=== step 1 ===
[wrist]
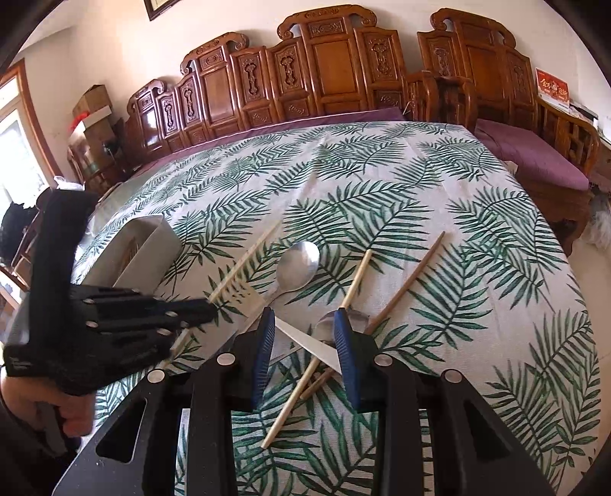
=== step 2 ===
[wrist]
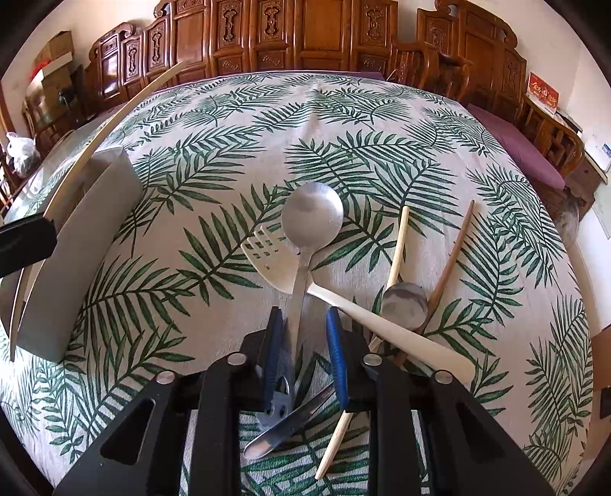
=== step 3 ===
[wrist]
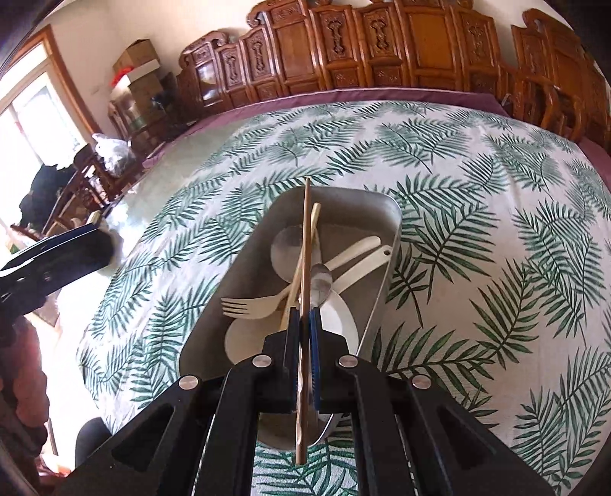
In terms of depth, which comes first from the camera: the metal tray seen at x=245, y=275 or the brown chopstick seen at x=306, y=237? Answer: brown chopstick
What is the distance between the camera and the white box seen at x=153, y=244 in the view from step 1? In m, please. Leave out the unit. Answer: 0.251
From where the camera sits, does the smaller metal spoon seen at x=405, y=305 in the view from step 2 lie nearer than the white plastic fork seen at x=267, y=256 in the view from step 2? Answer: Yes.
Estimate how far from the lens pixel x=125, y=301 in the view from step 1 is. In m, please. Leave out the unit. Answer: 0.150
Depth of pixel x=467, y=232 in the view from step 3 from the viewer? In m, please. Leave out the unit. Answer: 0.203
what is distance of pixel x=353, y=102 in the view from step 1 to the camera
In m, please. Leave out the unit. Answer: 0.974
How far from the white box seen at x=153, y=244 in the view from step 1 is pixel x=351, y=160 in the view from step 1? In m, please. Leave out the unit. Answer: 0.329
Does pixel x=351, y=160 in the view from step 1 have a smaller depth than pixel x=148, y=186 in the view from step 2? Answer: No.
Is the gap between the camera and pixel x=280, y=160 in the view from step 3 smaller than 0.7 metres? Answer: Yes.
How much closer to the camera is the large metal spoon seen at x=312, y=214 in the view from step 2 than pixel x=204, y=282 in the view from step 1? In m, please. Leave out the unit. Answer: 0.088
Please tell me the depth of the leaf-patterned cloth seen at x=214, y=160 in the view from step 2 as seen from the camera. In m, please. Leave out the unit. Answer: 0.214
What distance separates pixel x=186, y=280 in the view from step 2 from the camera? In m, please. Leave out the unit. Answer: 0.143
